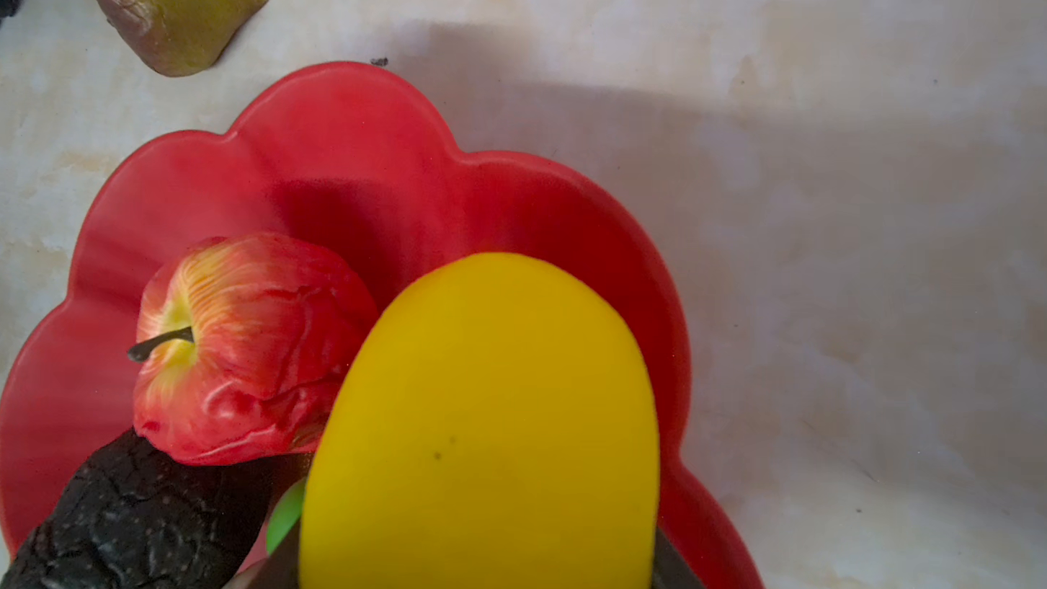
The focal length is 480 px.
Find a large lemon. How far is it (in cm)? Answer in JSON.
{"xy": [459, 583], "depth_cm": 6.5}
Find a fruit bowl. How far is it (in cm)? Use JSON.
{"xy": [339, 166], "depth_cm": 16.8}
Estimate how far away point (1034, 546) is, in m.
0.125
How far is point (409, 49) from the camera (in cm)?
20.3
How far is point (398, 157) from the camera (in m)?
0.155
